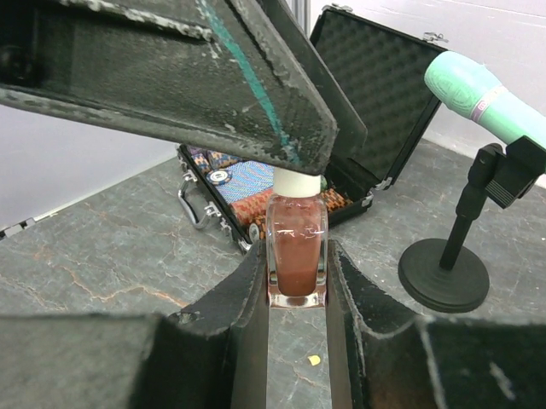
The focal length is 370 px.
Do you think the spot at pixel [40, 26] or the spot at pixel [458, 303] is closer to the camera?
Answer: the spot at pixel [40, 26]
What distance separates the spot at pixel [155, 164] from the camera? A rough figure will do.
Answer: ~28 in
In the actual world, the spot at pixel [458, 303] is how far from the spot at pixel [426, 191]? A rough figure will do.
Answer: ~9 in
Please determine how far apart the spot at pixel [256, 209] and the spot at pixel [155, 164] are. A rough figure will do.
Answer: ~11 in
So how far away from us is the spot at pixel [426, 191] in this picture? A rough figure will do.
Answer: ~23 in
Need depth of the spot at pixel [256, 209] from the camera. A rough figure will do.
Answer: ~20 in
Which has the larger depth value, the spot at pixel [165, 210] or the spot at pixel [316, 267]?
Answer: the spot at pixel [165, 210]
